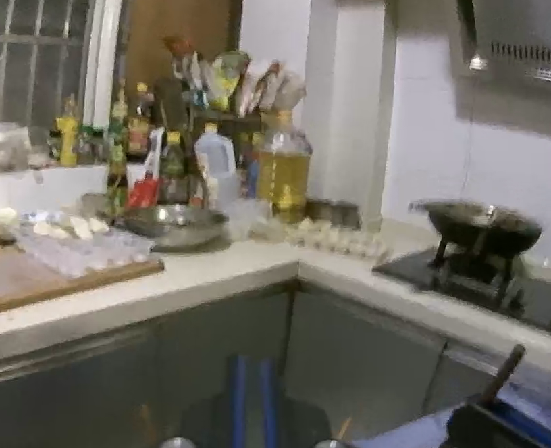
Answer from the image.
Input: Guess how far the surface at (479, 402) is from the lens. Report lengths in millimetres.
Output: 134
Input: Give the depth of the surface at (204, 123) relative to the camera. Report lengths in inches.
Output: 45.0
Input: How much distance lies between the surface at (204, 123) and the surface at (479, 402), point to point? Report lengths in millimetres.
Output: 1101
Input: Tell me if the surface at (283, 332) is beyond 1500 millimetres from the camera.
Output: No.
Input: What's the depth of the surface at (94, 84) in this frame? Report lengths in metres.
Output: 1.104
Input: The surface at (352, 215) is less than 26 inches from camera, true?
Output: No.
